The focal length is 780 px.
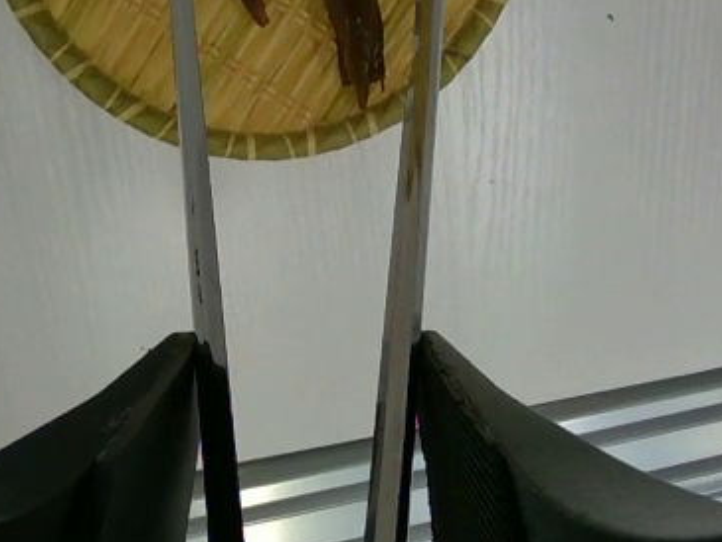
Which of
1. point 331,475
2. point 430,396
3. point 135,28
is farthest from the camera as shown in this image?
point 331,475

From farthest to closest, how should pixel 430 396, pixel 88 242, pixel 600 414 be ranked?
pixel 600 414
pixel 88 242
pixel 430 396

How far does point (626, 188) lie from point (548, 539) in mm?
283

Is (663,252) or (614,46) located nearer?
(614,46)

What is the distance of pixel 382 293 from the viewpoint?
12.48 inches

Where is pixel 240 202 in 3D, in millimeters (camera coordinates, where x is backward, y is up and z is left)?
(-288, 26, 46)

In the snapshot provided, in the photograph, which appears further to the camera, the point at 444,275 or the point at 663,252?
the point at 663,252

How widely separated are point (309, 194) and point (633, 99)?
135 millimetres

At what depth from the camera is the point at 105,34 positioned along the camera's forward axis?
241mm

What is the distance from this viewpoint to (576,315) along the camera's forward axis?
1.127 feet

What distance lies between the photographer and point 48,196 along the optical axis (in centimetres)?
26.9

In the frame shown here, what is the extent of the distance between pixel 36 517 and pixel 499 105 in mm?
264

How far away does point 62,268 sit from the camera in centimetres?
28.0

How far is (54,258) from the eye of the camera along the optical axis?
27.8 centimetres

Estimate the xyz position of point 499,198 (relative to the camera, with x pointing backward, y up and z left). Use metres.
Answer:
(-0.315, 0.029, -0.055)

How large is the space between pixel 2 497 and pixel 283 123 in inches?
8.10

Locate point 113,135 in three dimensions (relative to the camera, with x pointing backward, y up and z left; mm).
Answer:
(-268, 48, 88)

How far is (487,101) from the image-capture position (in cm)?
29.9

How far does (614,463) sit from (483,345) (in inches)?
9.88

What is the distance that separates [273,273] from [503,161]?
3.97 inches

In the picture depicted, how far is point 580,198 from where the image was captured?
32.4 cm

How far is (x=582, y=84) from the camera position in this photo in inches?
12.04
